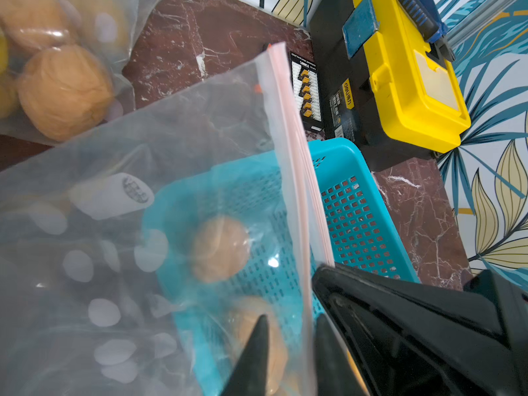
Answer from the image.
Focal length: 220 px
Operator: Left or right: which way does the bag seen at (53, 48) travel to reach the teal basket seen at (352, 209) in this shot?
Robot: right
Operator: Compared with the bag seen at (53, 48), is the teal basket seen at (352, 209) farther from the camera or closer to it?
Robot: farther
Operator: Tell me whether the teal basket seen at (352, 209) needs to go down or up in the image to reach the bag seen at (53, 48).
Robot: up
